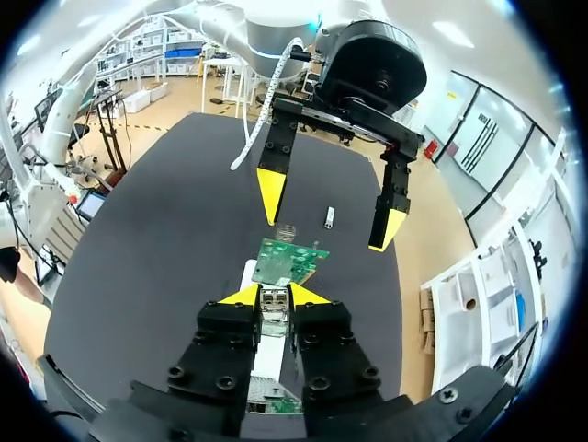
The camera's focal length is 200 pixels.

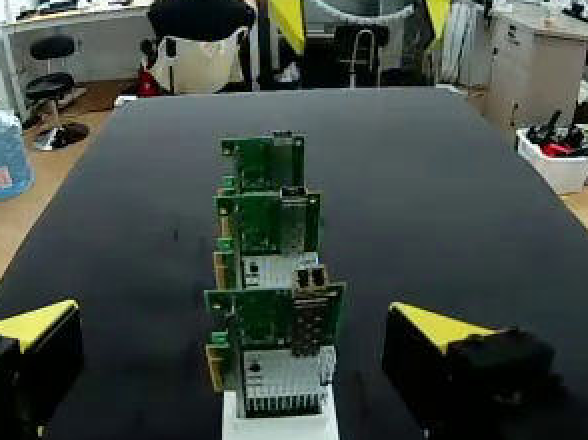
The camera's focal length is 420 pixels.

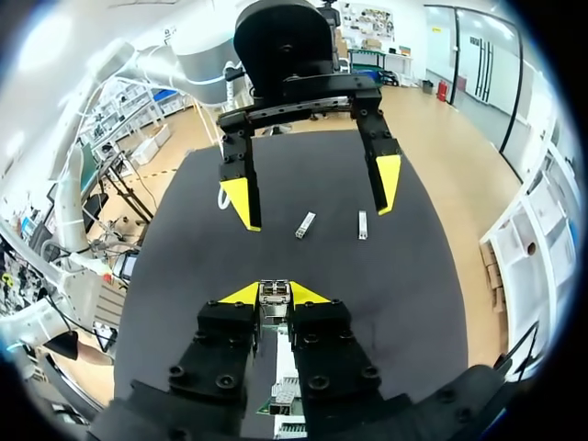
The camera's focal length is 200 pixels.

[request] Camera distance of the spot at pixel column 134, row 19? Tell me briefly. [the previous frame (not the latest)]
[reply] Close to 2606 millimetres.
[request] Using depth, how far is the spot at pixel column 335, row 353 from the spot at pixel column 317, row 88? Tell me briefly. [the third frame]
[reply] My estimate is 164 millimetres.
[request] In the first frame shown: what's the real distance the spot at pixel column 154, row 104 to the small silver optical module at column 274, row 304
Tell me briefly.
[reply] approx 3325 millimetres
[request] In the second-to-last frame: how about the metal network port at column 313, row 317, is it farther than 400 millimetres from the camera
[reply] no
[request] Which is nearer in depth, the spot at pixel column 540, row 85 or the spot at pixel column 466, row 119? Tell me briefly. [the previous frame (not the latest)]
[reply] That's the spot at pixel column 466, row 119.
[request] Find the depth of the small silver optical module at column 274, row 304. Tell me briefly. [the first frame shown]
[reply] 113 millimetres, roughly.
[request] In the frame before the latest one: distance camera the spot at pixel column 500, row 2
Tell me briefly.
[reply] I'd estimate 1844 millimetres.
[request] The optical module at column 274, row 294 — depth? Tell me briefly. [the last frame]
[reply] 108 millimetres from the camera.
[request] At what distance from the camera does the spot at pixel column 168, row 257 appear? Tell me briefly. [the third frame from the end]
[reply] Its depth is about 281 millimetres.
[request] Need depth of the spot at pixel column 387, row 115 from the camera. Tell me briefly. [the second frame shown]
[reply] I'd estimate 709 millimetres.
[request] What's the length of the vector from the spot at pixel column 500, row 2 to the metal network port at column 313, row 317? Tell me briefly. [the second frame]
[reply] Around 2312 millimetres.
